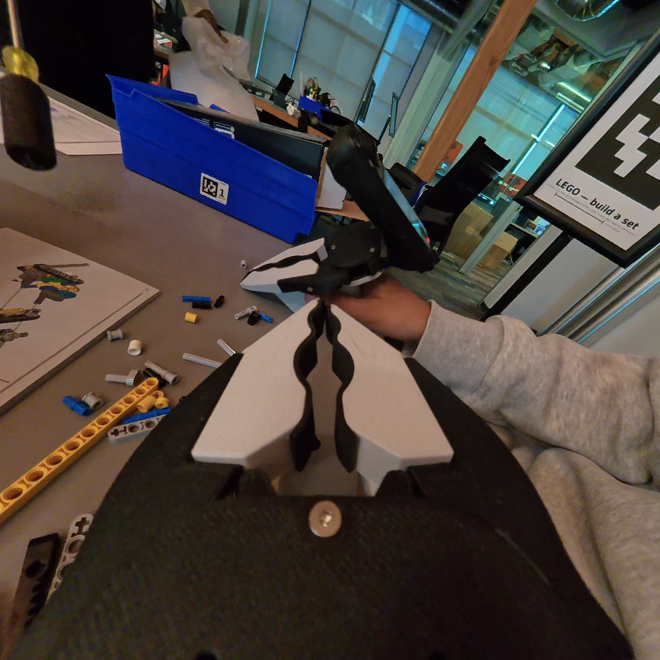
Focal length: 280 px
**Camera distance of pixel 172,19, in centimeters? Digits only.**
240.1

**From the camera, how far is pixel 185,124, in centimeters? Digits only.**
35.4

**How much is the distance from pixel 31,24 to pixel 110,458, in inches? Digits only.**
40.6

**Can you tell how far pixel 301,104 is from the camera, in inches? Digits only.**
81.1

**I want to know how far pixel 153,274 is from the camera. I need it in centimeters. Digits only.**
26.1

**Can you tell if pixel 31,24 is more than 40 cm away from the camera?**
yep

